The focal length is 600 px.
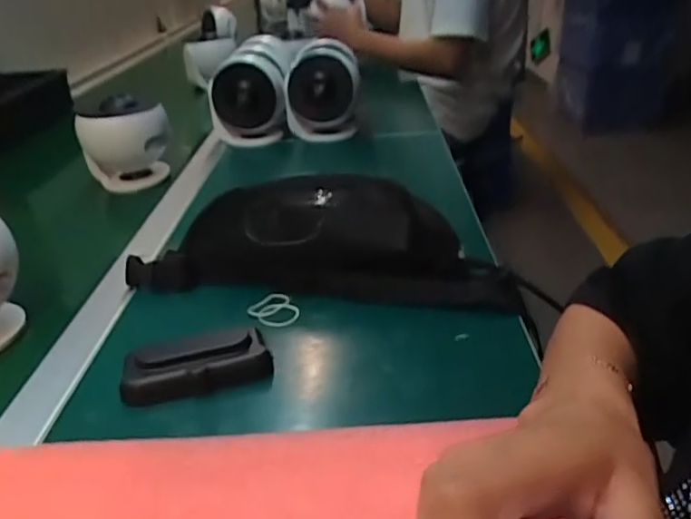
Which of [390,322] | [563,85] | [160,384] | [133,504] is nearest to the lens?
[133,504]

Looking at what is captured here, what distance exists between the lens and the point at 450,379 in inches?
17.33

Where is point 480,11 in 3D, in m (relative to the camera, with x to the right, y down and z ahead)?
(0.226, -0.416, 0.999)

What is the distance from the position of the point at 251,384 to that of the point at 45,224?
1009 millimetres

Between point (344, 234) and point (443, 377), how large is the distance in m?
0.159

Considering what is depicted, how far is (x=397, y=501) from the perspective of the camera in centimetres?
33.2

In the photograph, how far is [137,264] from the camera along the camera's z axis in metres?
0.571

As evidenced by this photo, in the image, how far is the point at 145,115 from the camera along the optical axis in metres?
0.792

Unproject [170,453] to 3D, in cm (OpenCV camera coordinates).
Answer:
(-10.8, 12.0, 36.9)

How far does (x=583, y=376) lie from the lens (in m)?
0.273

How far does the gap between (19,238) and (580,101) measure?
184.7 cm

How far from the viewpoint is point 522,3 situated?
113.7 cm

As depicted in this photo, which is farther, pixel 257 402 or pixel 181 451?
pixel 257 402

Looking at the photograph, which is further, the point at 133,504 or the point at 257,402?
the point at 257,402

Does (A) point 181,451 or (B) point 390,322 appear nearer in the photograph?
(A) point 181,451

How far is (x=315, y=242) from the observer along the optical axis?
0.544m

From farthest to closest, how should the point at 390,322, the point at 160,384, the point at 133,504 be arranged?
1. the point at 390,322
2. the point at 160,384
3. the point at 133,504

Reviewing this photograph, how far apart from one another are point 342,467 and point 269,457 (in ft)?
0.147

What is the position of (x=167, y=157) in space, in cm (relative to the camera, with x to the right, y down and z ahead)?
(-26.2, -15.0, 87.6)

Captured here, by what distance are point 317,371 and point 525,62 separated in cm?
214.6

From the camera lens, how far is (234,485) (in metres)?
0.348

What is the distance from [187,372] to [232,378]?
0.033 metres

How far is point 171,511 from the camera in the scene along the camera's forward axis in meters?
0.335
